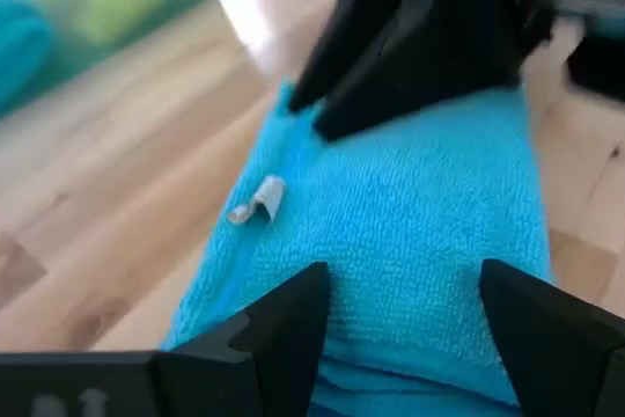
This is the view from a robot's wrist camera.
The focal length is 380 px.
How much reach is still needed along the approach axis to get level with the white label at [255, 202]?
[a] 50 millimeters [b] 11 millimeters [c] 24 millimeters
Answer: c
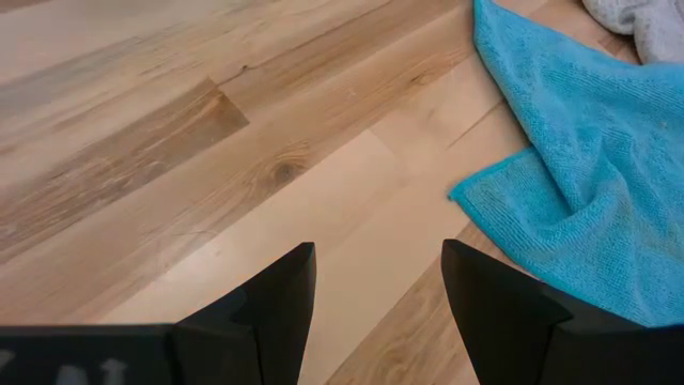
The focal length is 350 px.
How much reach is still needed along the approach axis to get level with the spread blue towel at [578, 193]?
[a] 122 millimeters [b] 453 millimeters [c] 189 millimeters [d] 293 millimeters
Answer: a
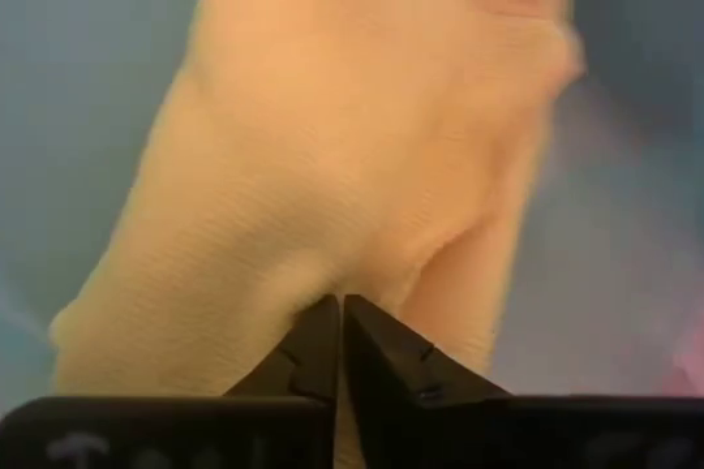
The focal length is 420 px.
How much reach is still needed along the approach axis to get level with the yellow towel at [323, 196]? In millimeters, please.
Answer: 18 millimeters
